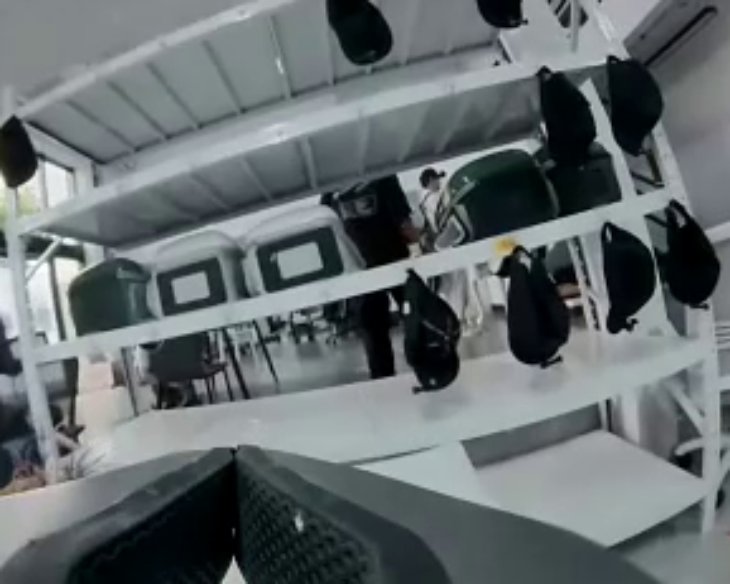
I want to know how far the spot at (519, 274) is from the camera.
The camera is 90.3cm from the spot at (519, 274).
